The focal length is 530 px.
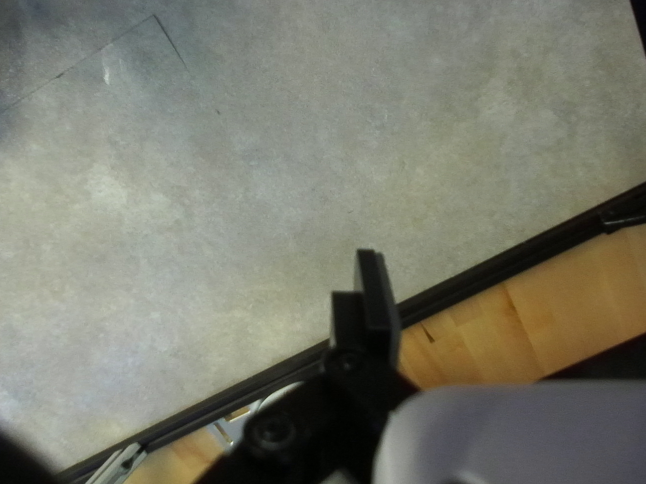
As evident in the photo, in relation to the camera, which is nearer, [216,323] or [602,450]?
[602,450]

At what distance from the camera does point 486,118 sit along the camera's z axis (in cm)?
41.5

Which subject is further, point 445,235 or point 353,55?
point 445,235

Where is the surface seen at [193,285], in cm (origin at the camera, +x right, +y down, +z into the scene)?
(-11.1, 3.8, 44.8)

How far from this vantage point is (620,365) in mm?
508

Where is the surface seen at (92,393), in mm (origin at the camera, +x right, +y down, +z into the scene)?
(-216, 142, 482)

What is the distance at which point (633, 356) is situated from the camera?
19.94 inches

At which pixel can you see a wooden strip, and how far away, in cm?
[537,310], 49.7 cm

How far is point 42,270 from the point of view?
43.0 centimetres

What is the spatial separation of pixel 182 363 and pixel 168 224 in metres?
0.137

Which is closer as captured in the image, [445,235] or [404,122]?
[404,122]

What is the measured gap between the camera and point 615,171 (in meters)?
0.444

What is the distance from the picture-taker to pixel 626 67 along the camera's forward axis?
411mm

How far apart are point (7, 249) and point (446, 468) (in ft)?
1.468

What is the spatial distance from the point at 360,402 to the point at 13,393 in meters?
0.493

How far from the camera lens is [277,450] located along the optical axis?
91 mm

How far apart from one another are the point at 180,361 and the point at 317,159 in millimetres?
224

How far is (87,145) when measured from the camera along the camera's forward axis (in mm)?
393
